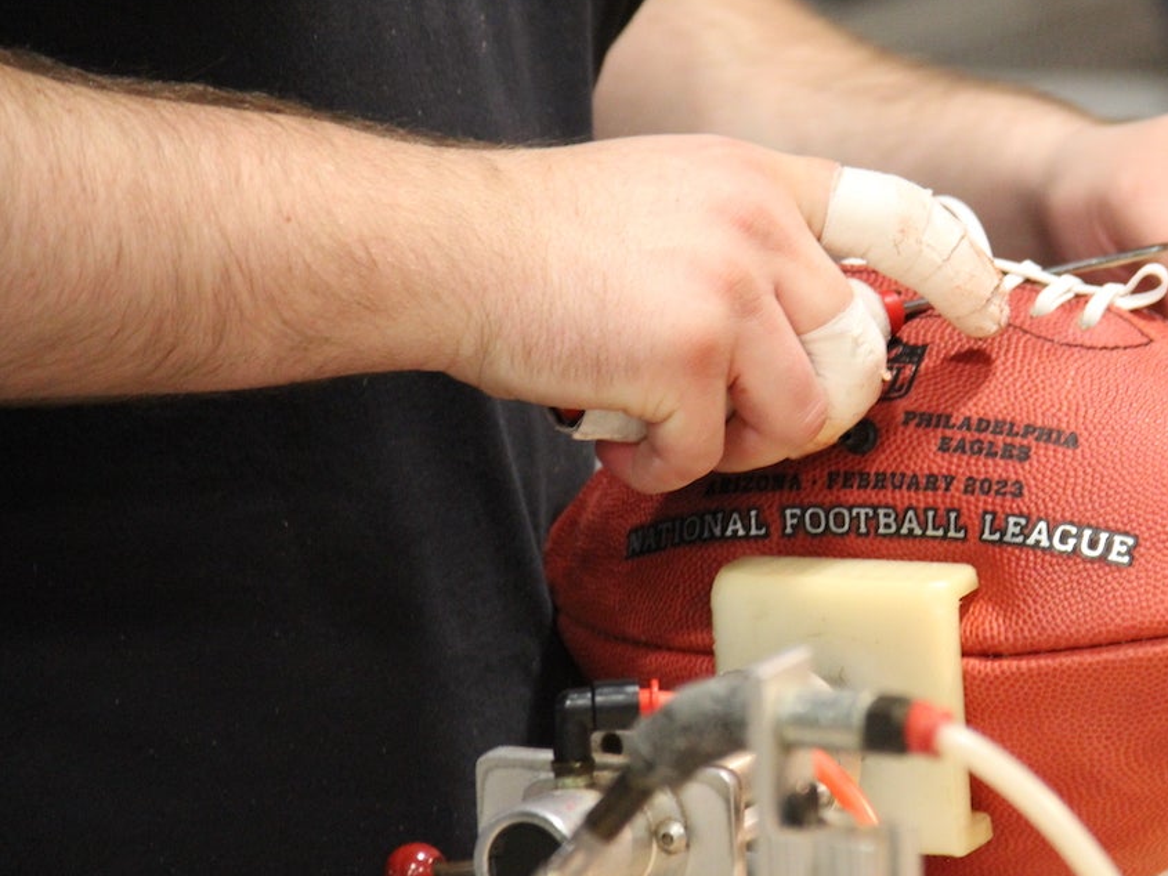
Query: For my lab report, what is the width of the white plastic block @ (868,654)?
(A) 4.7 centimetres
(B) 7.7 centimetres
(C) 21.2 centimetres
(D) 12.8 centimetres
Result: (B) 7.7 centimetres
